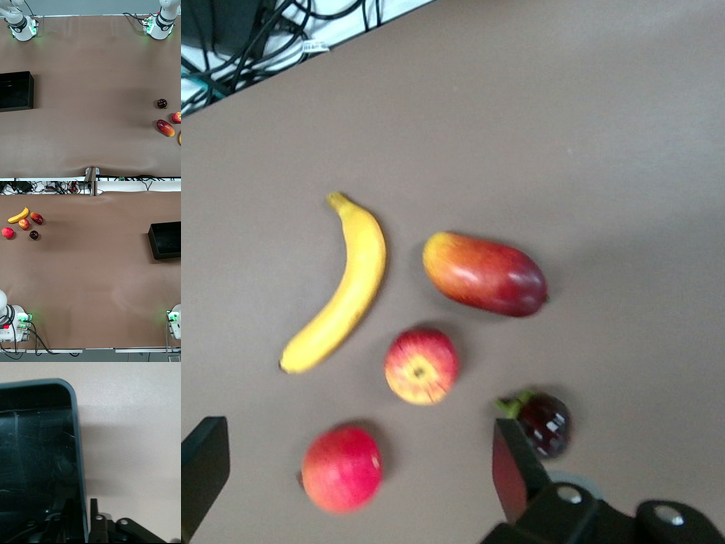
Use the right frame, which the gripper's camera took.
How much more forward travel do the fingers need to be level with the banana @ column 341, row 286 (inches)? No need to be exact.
11 in

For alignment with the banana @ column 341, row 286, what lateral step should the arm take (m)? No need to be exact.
left 0.04 m

